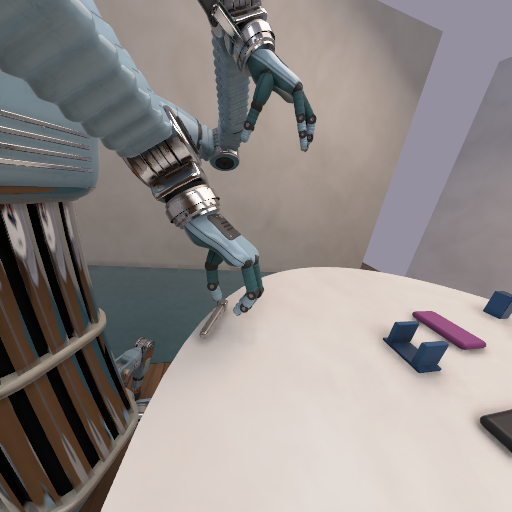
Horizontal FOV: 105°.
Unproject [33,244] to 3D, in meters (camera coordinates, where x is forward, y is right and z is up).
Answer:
(0.319, -0.364, 0.019)

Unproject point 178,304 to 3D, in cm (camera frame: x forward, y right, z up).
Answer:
(148.8, -59.1, -37.0)

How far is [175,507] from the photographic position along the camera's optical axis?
124 mm

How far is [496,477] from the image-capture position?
16.2cm

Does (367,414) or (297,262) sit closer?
(367,414)

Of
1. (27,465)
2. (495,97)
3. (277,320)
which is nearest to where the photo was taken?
(277,320)

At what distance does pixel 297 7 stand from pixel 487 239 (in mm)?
2792

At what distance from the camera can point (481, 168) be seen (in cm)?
212.0

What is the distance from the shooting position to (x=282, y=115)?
5.769 feet

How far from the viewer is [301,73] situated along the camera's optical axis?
167.6cm

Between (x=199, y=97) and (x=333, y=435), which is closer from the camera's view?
(x=333, y=435)

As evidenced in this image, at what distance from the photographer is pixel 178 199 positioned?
0.208 m

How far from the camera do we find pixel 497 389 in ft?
0.811

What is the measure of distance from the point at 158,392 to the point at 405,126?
289.1cm

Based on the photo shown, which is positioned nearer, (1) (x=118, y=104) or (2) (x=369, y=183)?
(1) (x=118, y=104)

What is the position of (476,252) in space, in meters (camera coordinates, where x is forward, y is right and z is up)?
(2.121, 2.397, 0.038)

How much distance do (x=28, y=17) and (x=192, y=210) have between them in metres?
0.139

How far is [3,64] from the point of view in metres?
0.100

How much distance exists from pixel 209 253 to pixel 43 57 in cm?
19.4

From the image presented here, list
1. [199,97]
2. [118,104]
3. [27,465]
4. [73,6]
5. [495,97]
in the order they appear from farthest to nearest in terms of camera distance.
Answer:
[495,97] → [199,97] → [27,465] → [118,104] → [73,6]

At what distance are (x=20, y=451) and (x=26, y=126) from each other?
52.1cm

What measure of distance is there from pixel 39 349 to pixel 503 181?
3.418 metres

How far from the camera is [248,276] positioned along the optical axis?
22.7 centimetres
